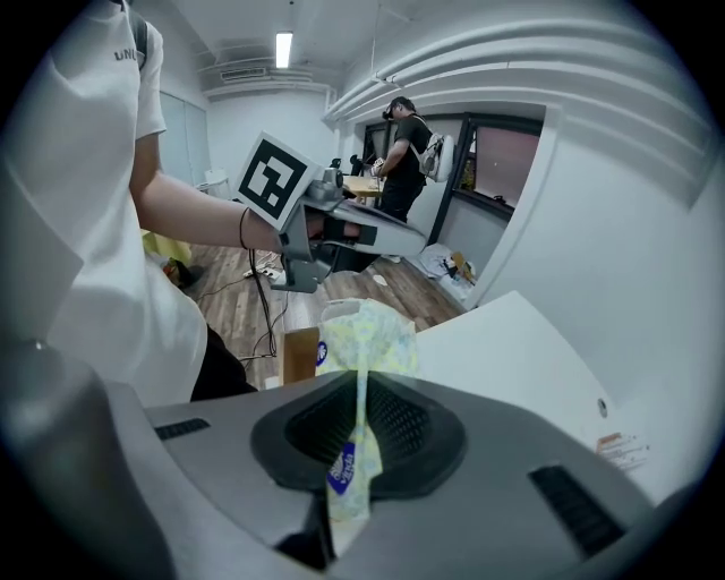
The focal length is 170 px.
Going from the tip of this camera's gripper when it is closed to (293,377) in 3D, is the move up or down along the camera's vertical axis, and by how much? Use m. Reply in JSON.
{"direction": "down", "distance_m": 0.090}

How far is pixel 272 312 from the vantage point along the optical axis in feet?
4.299

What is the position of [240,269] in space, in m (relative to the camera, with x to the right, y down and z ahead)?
(-1.377, -0.204, 1.665)

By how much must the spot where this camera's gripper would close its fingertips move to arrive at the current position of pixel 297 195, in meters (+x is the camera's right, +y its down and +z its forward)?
(-0.049, -0.131, 0.022)

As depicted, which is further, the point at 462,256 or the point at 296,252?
the point at 462,256

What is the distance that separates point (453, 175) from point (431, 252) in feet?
2.968

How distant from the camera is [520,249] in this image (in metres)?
0.975

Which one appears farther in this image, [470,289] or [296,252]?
[470,289]

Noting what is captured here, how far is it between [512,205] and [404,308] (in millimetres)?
1462

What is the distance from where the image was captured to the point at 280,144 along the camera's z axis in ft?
0.359

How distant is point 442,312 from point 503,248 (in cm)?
73.9

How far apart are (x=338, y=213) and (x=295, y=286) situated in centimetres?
11.6

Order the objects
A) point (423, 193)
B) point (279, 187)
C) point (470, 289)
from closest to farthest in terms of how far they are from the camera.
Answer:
point (279, 187)
point (470, 289)
point (423, 193)

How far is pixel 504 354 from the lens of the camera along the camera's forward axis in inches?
12.59

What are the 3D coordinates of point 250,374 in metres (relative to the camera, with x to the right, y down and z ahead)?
(-0.756, 0.585, 0.949)

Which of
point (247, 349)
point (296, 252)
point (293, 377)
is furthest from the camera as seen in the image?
point (247, 349)

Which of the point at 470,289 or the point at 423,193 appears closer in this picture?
the point at 470,289

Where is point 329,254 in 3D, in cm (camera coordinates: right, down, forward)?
(-4.3, -4.1, 20.7)

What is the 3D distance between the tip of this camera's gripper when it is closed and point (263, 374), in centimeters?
120.1

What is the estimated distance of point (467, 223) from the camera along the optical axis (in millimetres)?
1620

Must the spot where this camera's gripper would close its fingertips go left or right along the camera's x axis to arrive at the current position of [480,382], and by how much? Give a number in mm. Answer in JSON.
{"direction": "right", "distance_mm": 241}

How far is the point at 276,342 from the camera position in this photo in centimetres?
113.2

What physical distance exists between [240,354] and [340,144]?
156.20 inches

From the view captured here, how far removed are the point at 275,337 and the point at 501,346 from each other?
130.4cm

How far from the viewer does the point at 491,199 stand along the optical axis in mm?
1427

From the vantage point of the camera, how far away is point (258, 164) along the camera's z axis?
119 millimetres

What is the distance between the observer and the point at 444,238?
194.6cm
